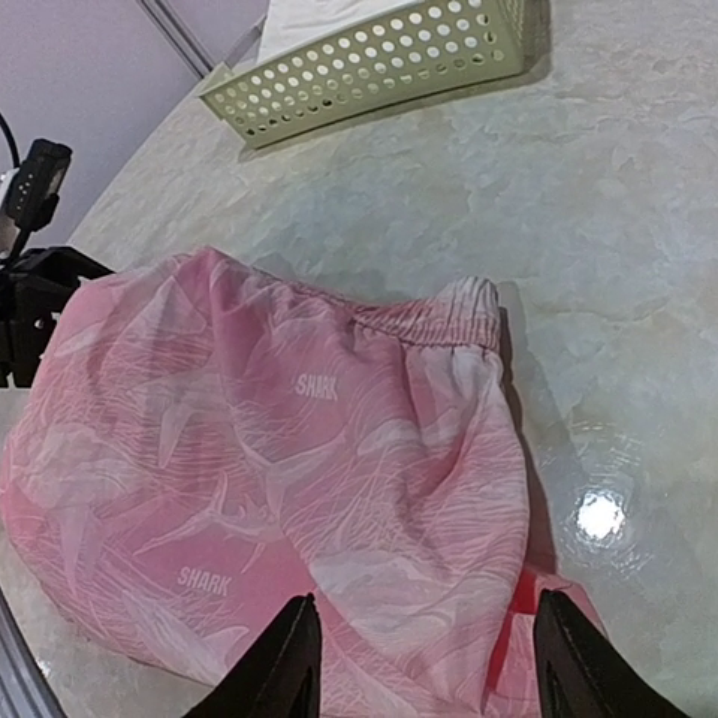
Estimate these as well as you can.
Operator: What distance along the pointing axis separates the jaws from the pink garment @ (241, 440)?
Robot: 0.090 m.
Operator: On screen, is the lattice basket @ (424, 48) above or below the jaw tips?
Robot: Above.
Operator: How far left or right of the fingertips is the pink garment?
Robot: Left by 0.068 m.
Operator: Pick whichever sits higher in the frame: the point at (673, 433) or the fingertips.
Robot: The point at (673, 433).
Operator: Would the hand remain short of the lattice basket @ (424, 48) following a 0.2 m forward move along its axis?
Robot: Yes.
